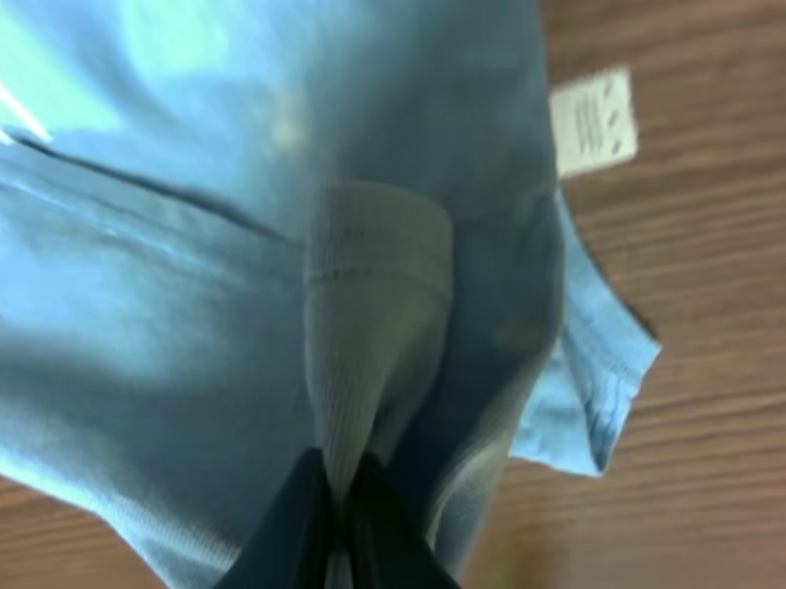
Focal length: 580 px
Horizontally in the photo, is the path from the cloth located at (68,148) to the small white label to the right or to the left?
right

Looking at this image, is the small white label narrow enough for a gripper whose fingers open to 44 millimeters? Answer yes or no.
Yes

